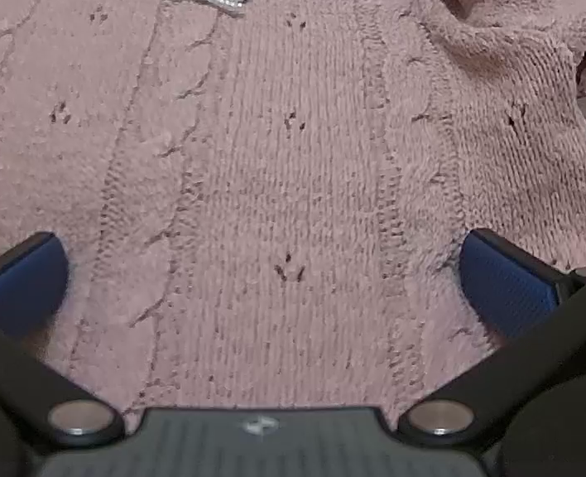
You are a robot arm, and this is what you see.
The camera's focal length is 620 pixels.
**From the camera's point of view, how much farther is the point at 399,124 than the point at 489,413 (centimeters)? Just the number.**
10.5

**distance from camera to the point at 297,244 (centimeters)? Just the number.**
14.4

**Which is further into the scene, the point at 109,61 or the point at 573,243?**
point at 109,61

